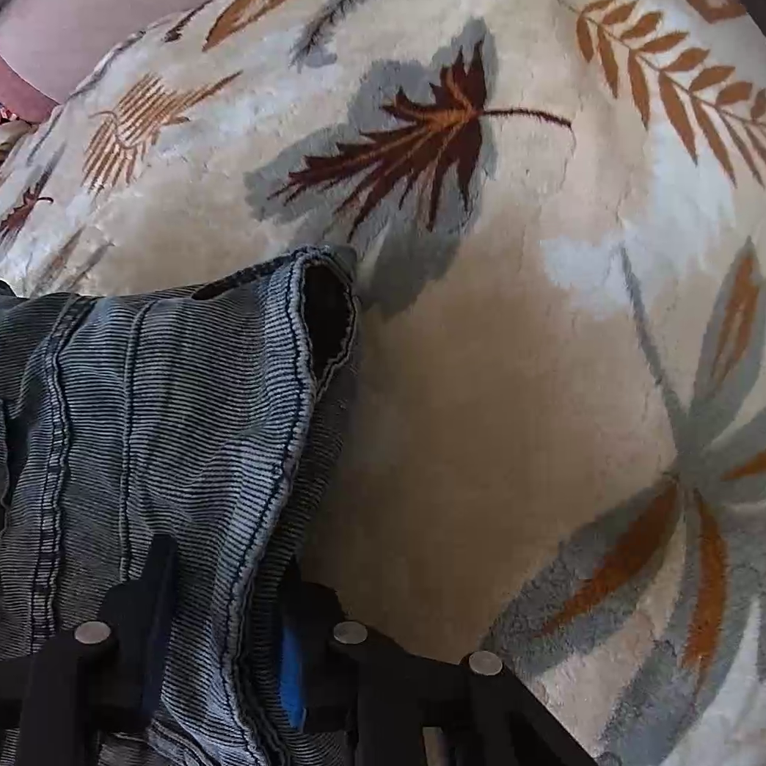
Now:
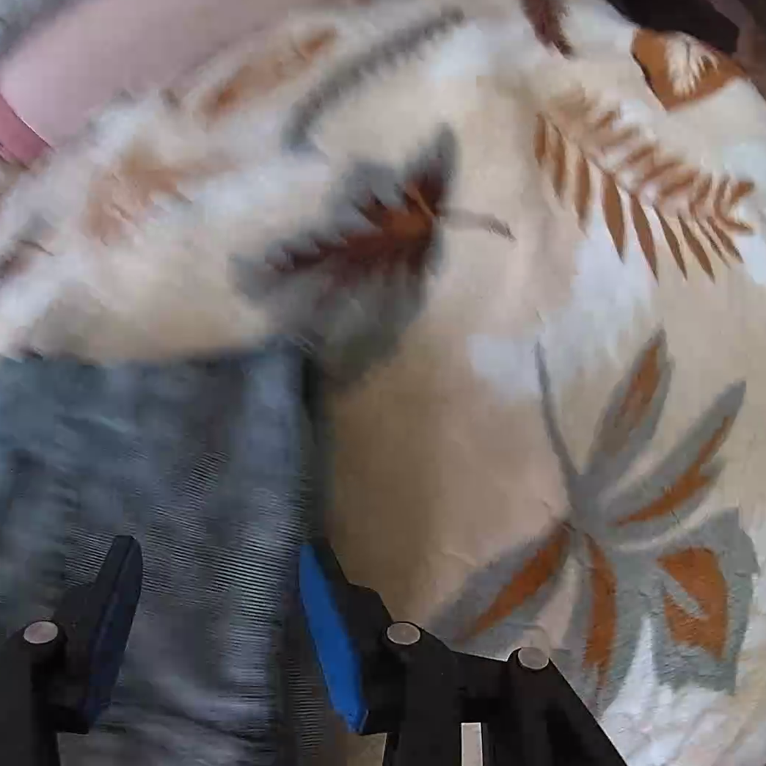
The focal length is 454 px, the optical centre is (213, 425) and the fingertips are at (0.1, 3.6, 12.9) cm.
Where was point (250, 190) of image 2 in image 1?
[263, 105]
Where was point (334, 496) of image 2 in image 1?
[390, 448]
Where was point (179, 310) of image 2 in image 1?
[194, 241]
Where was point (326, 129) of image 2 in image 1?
[341, 37]
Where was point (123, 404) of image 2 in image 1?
[121, 347]
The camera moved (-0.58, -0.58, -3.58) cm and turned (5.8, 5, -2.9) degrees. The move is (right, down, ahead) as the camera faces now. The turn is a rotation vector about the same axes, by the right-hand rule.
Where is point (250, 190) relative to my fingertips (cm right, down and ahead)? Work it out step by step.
In image 1: (263, 105)
Lens distortion: too large to triangulate
Depth by eye ≈ 25.7 cm
Right of the camera ≈ 2.3 cm
Down from the camera ≈ -14.8 cm
Offset = (right, down, depth) - fingertips = (2.3, -14.8, 25.7) - (0.1, 3.6, 12.9) = (2.2, -18.4, 12.8) cm
Between the fingers? no
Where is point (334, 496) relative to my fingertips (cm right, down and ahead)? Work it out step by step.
In image 1: (390, 448)
Lens distortion: too large to triangulate
Depth by eye ≈ 16.6 cm
Right of the camera ≈ 4.6 cm
Down from the camera ≈ 2.7 cm
Offset = (right, down, depth) - fingertips = (4.6, 2.7, 16.6) - (0.1, 3.6, 12.9) = (4.5, -0.9, 3.7) cm
Between the fingers? no
